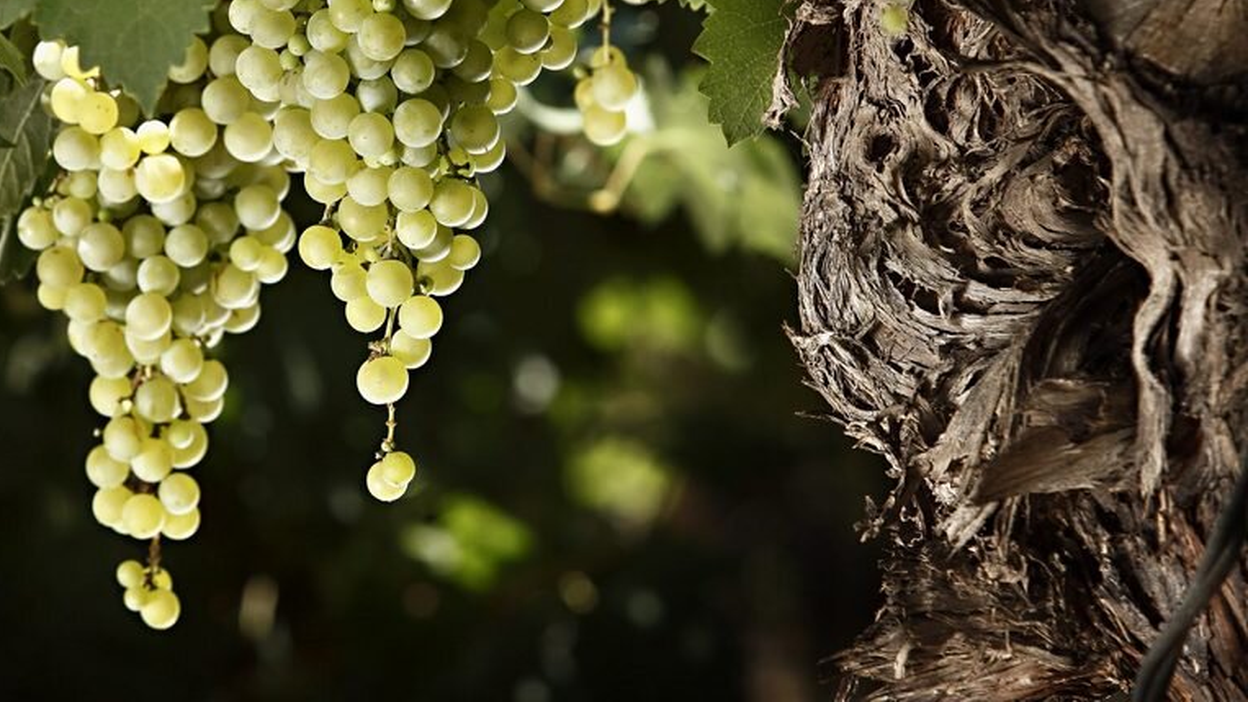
Width-wise, the small grape cluster at [154, 275] comes in at 75 mm.
The longest visible dimension of the small grape cluster at [154, 275] is 183 mm.
The small grape cluster at [154, 275] appears at a camera distance of 689 mm.
